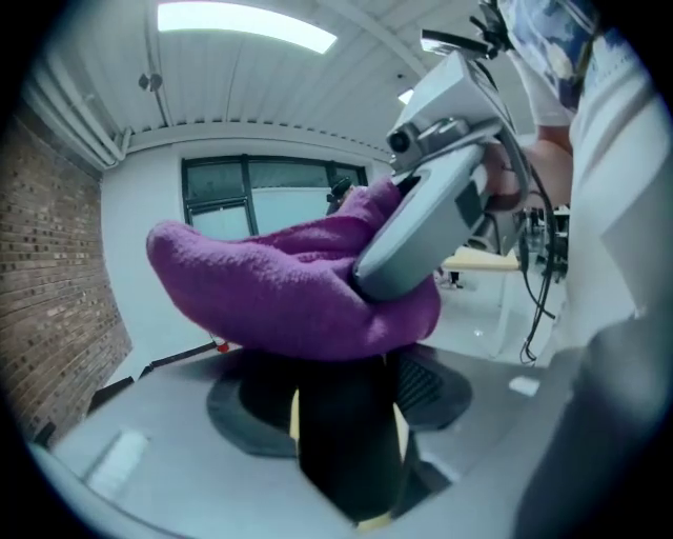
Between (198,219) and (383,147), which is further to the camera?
(383,147)

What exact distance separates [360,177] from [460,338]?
363.5 cm

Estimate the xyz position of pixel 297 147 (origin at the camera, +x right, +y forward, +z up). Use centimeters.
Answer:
(-67.4, 222.9, 189.4)

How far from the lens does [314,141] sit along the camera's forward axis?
2284mm

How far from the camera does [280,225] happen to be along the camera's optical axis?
2.436 metres

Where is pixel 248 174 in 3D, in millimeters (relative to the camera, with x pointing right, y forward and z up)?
(-1400, 2097, 1388)

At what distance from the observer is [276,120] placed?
1.758 metres

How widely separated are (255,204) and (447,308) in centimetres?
309.2

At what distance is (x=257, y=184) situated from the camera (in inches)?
87.22

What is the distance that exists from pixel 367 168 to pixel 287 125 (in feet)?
6.798

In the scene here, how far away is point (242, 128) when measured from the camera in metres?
1.620

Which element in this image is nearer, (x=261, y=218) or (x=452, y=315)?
(x=452, y=315)

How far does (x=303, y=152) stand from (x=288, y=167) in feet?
1.248

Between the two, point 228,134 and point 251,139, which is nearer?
point 228,134

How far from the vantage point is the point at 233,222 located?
2049 mm

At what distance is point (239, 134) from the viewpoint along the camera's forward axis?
1613 millimetres

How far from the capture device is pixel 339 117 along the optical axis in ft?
6.403

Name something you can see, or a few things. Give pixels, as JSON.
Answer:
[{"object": "black bar", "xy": [347, 436]}, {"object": "cloth", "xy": [274, 291]}]
